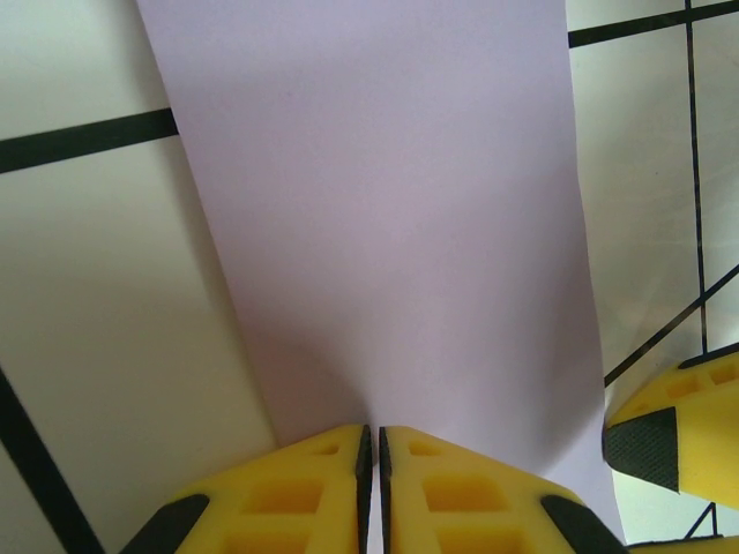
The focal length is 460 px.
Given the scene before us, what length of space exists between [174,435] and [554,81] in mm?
116

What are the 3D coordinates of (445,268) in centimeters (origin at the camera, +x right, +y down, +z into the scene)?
(1.7, -0.3, 10.1)

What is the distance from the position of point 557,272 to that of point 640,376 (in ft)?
0.206

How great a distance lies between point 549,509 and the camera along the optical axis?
6.0 centimetres

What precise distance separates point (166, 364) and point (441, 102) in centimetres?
7.3

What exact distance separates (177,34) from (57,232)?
0.111 ft

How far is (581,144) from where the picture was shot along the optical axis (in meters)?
0.123

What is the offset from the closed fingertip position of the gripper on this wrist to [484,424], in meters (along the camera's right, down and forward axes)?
(0.028, 0.002, 0.021)

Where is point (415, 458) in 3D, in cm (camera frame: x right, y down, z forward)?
(0.8, 2.9, 7.4)

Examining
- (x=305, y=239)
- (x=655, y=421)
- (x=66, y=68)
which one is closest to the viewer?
(x=66, y=68)

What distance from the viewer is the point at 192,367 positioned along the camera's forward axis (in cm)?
7.4

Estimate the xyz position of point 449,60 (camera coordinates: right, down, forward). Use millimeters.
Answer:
(17, -46, 95)

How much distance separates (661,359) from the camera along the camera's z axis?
0.162 metres

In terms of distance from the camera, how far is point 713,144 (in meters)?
0.164

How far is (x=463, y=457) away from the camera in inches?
2.94

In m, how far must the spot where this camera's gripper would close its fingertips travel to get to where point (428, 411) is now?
0.017

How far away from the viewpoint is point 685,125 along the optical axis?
0.152 m

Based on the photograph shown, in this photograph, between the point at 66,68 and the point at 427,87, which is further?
the point at 427,87

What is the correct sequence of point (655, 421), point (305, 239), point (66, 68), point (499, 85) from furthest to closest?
point (655, 421) → point (499, 85) → point (305, 239) → point (66, 68)

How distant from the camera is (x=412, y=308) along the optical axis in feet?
0.321

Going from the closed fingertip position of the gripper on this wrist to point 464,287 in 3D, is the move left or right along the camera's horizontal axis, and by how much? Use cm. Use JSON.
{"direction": "right", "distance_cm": 2.1}

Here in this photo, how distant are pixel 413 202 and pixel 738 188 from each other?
164 millimetres

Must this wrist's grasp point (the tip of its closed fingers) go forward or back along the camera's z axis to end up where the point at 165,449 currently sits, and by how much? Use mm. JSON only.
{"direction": "back", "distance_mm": 20}

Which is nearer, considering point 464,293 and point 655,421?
point 464,293

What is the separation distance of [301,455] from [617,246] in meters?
0.113

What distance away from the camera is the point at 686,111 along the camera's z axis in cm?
15.1

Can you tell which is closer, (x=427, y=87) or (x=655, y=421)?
(x=427, y=87)
